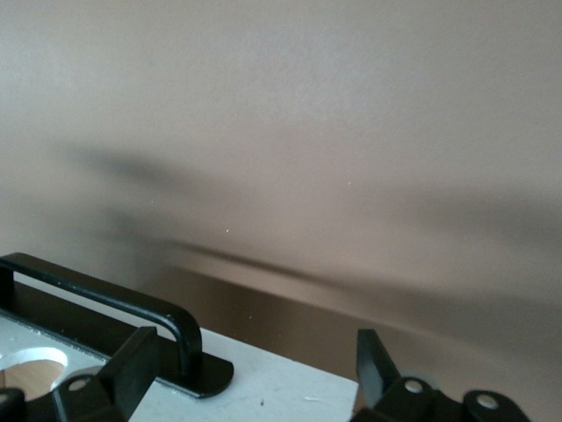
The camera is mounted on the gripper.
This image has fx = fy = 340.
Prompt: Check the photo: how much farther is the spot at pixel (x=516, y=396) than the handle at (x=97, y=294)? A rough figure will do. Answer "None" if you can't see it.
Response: 7 cm

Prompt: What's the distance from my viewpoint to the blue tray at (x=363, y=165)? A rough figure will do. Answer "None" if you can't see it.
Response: None

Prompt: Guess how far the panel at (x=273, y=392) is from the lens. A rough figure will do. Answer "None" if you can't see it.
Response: 18 cm

